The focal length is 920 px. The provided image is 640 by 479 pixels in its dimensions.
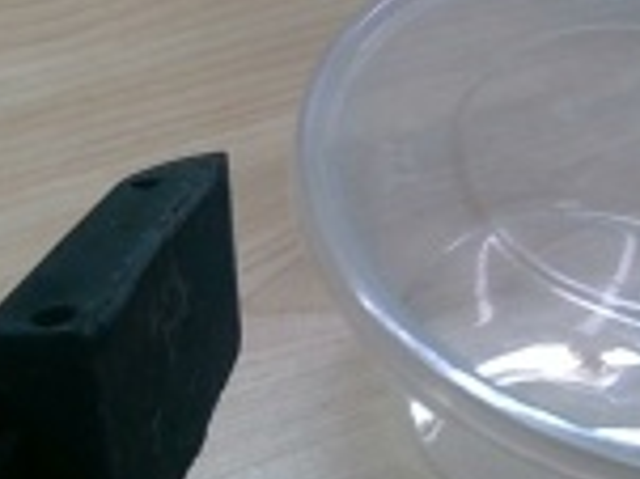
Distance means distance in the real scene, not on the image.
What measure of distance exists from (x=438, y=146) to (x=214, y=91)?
0.345 feet

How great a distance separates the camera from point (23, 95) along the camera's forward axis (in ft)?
0.817

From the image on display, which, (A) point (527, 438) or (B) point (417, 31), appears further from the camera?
(B) point (417, 31)

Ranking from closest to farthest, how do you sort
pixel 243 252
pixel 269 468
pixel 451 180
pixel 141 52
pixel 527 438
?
1. pixel 527 438
2. pixel 451 180
3. pixel 269 468
4. pixel 243 252
5. pixel 141 52

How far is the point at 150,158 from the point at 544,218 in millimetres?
111

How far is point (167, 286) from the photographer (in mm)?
83

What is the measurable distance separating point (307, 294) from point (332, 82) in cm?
6.9

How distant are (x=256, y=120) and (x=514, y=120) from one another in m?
0.094

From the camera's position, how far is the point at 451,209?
157mm

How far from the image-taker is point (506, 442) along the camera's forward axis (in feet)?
0.323

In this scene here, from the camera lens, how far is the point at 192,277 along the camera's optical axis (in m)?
0.090

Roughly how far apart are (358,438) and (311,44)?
0.124 meters

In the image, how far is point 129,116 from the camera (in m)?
0.244

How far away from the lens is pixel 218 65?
0.842 feet

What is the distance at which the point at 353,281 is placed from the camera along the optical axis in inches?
4.37

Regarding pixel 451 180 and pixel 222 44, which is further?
pixel 222 44

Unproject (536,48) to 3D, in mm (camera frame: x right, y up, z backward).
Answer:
(41, 36, -168)

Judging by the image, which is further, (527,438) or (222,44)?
(222,44)

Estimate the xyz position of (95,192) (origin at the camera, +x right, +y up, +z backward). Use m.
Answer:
(-0.053, 0.012, -0.228)

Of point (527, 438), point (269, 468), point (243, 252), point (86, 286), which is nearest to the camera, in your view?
point (86, 286)

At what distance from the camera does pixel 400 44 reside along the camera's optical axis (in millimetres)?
161

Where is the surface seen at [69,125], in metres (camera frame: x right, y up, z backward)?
(-0.063, 0.030, -0.242)

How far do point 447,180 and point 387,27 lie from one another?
0.029 metres
